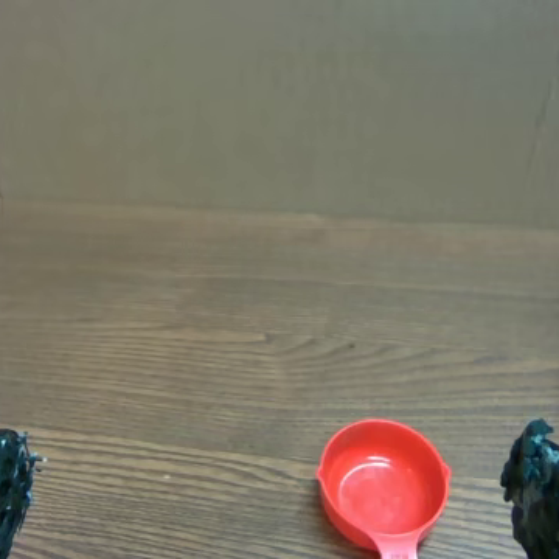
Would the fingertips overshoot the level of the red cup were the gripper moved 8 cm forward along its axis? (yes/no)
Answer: No
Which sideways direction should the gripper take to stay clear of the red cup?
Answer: Left
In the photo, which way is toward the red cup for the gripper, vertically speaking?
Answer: Down
